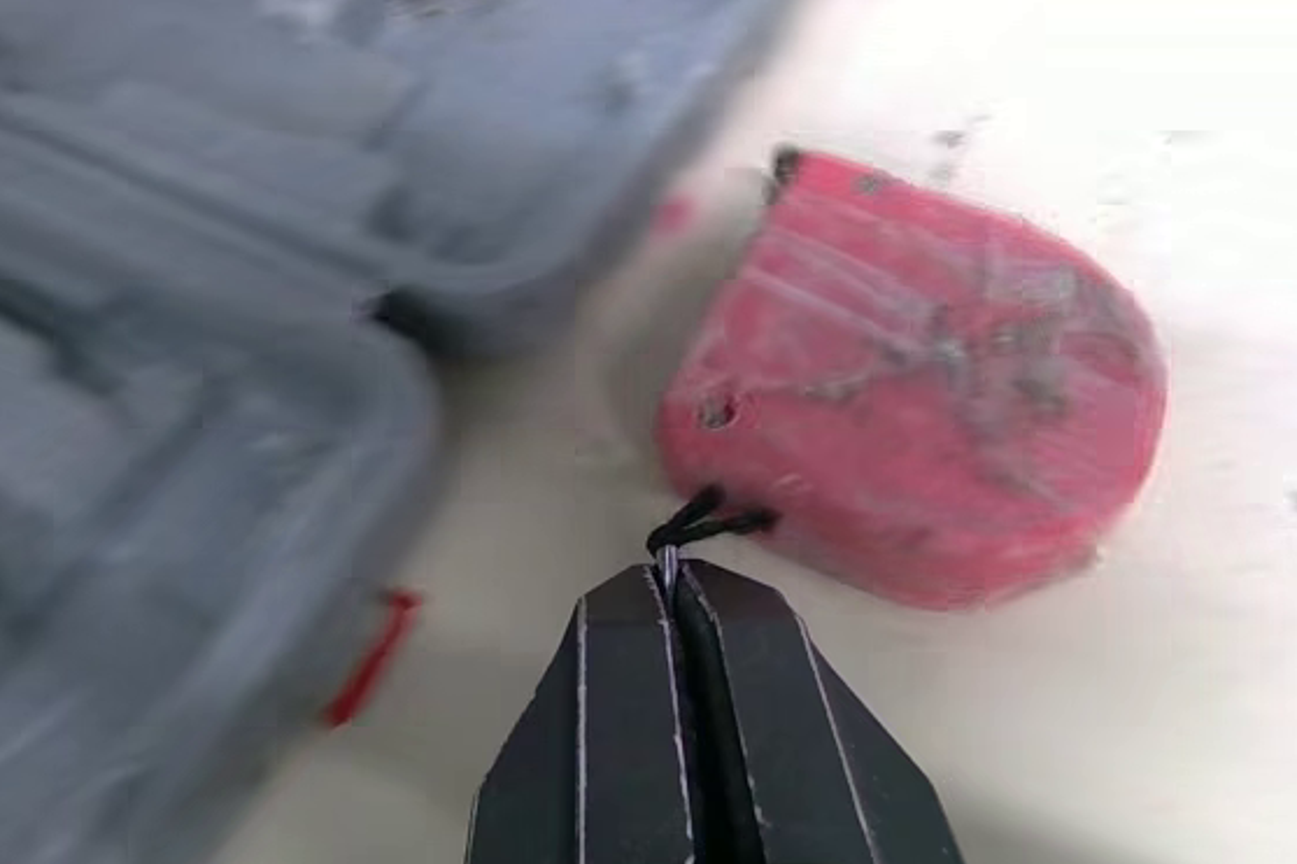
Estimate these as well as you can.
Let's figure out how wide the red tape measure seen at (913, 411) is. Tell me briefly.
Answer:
2 inches, roughly.
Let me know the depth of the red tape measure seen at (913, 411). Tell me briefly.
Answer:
About 4 inches from the camera.
